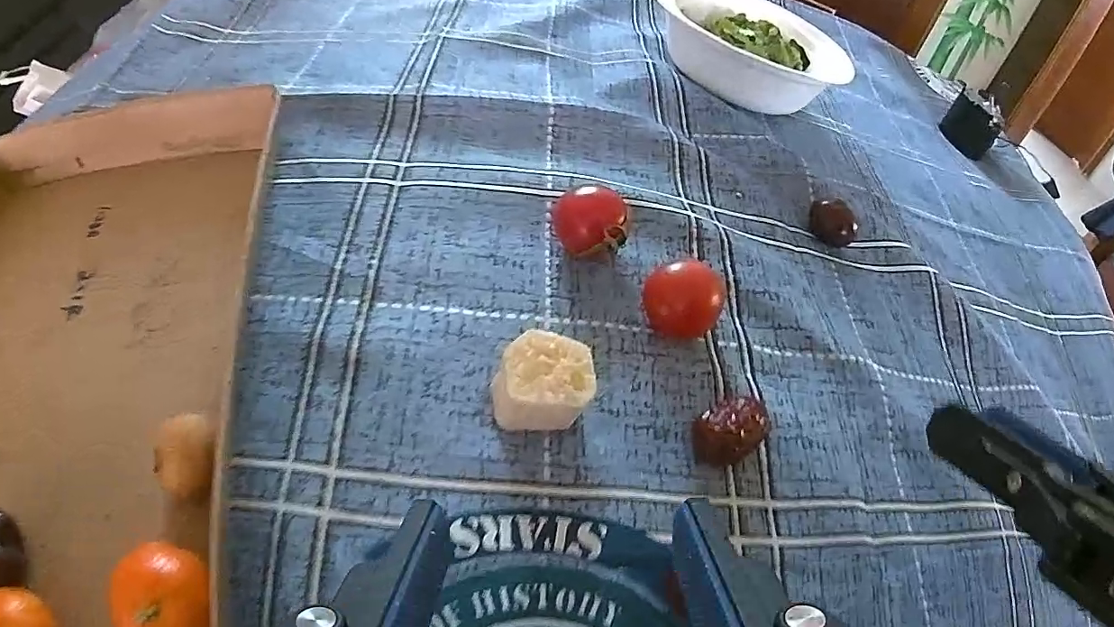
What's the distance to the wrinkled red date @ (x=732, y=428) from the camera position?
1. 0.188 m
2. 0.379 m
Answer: 1
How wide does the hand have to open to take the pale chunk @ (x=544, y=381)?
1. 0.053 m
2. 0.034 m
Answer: 2
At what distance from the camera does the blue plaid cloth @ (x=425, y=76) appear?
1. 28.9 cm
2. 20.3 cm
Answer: 1
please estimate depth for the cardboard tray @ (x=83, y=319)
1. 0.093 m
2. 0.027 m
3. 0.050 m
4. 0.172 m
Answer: 4
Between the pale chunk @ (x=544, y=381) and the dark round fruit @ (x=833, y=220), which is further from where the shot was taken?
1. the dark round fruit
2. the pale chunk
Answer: 1
